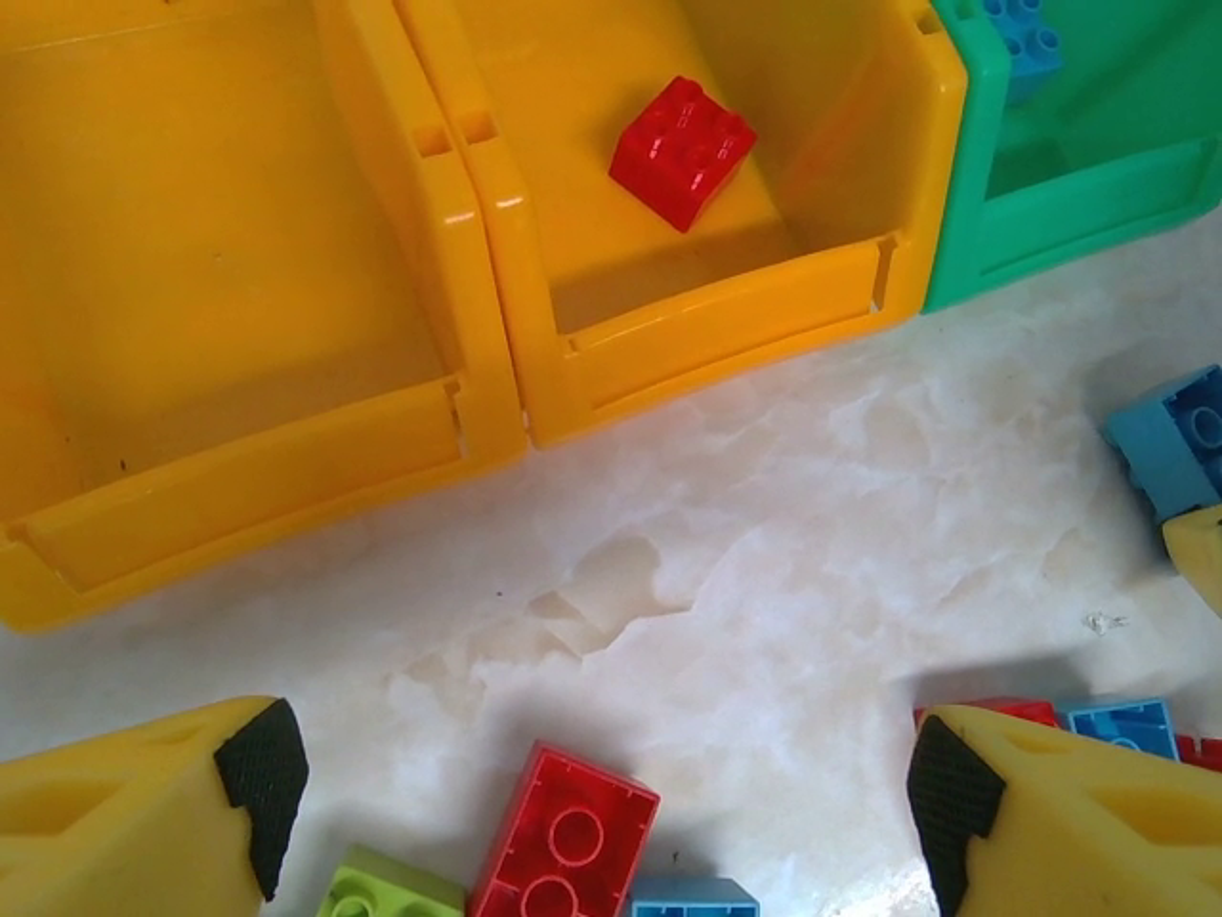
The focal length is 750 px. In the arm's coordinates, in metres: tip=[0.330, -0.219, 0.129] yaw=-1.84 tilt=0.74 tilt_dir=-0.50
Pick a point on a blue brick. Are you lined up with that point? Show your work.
Blue brick: pixel (1135, 725)
Spot straight below the gripper: (515, 700)
Error right in the picture ≈ 0.173 m
Error up in the picture ≈ -0.006 m
Picture right, in the arm's axes = (cos(yaw), sin(yaw)) = (cos(-1.84), sin(-1.84)) = (-0.266, -0.964)
Picture up, in the arm's axes = (-sin(yaw), cos(yaw)) = (0.964, -0.266)
Move = error right · picture right + error up · picture up = 0.173 · (-0.266, -0.964) + (-0.006) · (0.964, -0.266) = (-0.052, -0.165) m
New position = tip + move = (0.330, -0.219) + (-0.052, -0.165) = (0.278, -0.384) m
Length of the move = √((-0.052)² + (-0.165)²) = 0.173 m
Lined up (within 0.02 m)? 0.173 ≥ 0.02, so no
